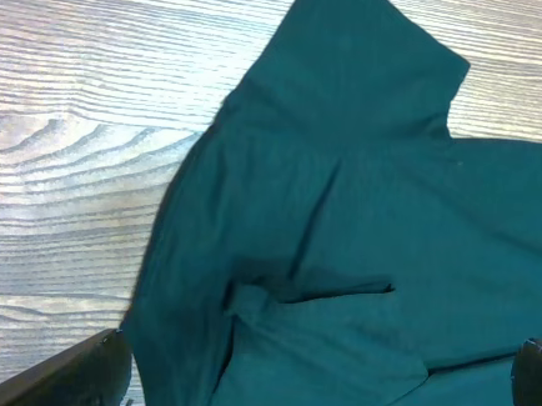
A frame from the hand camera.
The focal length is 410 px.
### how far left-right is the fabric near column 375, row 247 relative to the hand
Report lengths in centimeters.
right by 4.3 cm

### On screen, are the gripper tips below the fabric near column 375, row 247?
yes

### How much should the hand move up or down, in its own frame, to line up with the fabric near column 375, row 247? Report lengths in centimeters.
down by 10.7 cm

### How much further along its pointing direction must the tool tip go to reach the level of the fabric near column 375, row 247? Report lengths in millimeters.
223 mm

